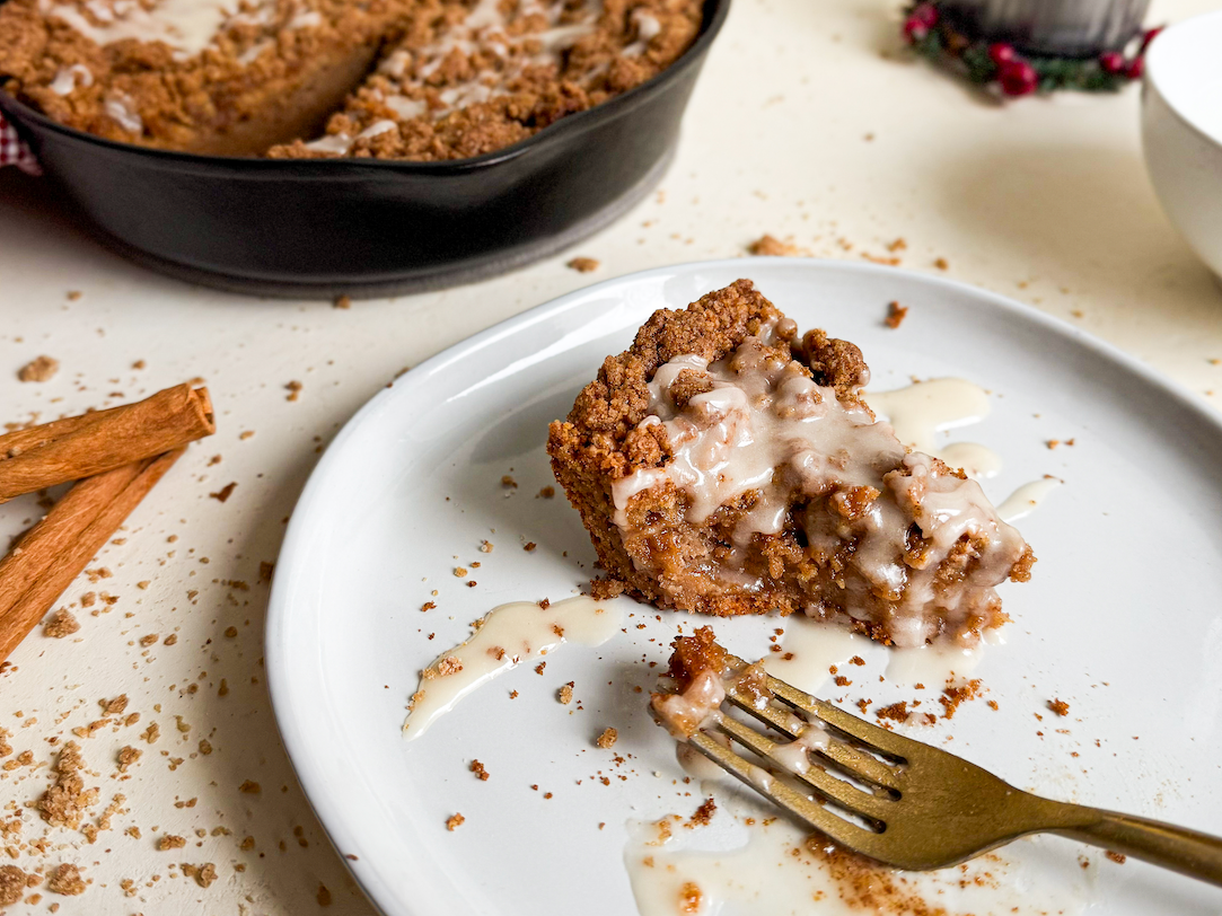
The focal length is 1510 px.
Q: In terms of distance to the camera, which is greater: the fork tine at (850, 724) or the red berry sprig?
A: the red berry sprig
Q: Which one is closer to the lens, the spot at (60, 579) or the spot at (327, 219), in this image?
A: the spot at (60, 579)
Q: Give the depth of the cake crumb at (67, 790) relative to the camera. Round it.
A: approximately 11 inches
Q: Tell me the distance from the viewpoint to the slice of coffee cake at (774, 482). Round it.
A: approximately 12 inches
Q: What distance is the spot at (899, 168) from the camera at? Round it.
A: approximately 18 inches
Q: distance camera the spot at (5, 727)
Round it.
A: approximately 12 inches
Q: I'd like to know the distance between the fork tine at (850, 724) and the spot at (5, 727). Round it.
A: approximately 6 inches
